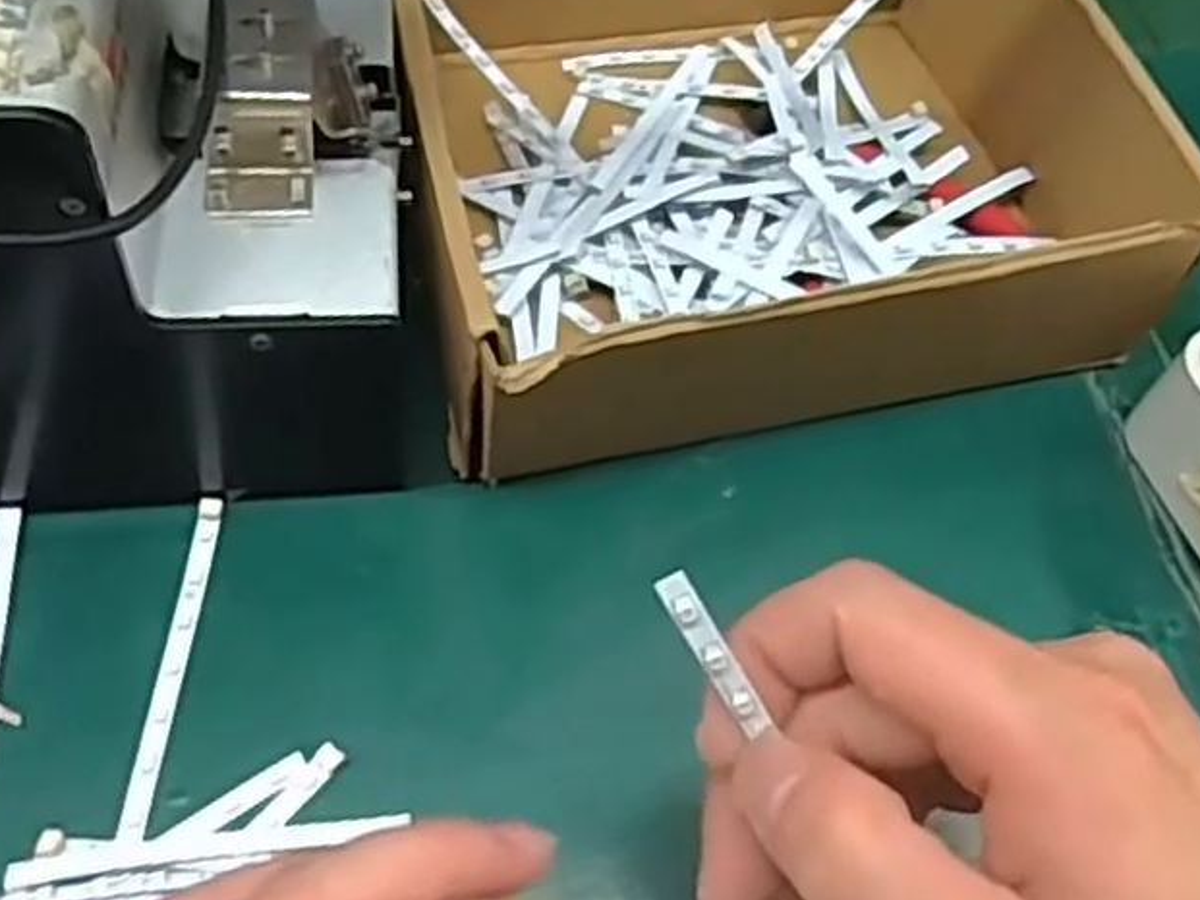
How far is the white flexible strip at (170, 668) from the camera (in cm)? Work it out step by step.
Edges: (216, 496), (128, 840)
Physical size ≈ 8.9 cm
Apparent size = sqrt((216 - 128)^2 + (840 - 496)^2) = 355 px
Focal length ≈ 1260 px
Distance from the camera = focal length * physical size / apparent size = 1260 * 8.9 / 355 = 31.6 cm
